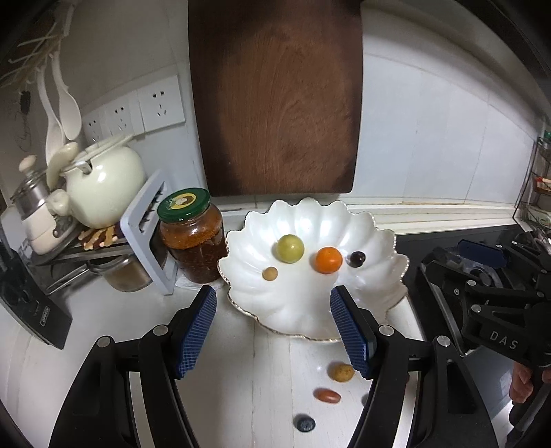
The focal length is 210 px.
**Question:** I'd like the distance from the camera to the red fruit at 327,395. Answer in centimeters. Roughly is fine.
**Answer:** 19 centimetres

**Question:** Not the pixel distance, the real one: how far is the dark berry at 357,258 from the green fruit at 290,248 in centimeters? Roughly is fine.
**Answer:** 12 centimetres

**Question:** Tell me the distance from the camera to the dark berry at 357,258. Answer in centimeters. Roughly is fine.
**Answer:** 34 centimetres

**Question:** distance from the cream teapot at 103,182 to the red fruit at 327,395 in centimeters? Roughly is fine.
**Answer:** 41 centimetres

**Question:** how far away is the small tan fruit at 269,273 from the green-lidded jar at 191,234
Answer in centimeters. Roughly is fine.
**Answer:** 14 centimetres

**Question:** What distance is the cream teapot at 103,182 from the camera at in centimeters? Roughly is fine.
**Answer:** 23 centimetres

